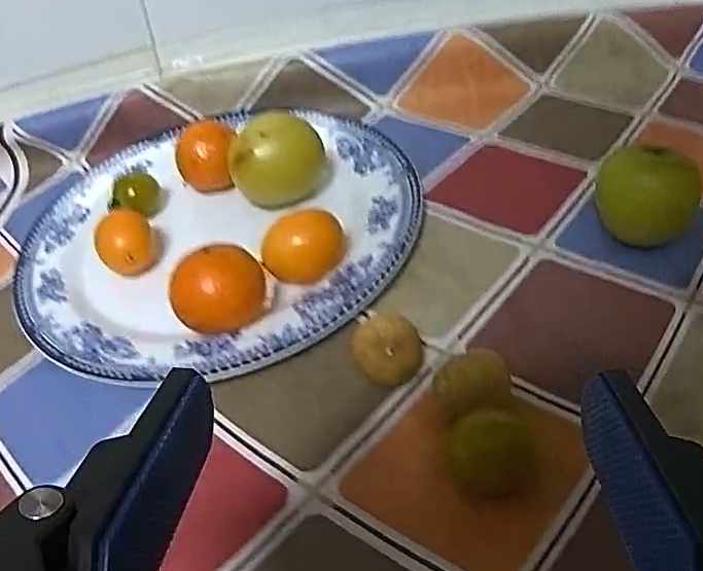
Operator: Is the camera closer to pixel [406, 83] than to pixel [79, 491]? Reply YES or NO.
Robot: NO
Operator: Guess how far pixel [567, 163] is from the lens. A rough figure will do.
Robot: Maybe 13 in.
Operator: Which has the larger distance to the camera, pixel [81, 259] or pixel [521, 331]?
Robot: It would be pixel [81, 259].
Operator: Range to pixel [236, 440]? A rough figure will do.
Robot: About 9 in from the camera.
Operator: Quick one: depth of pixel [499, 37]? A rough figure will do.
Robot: It's roughly 15 in from the lens.
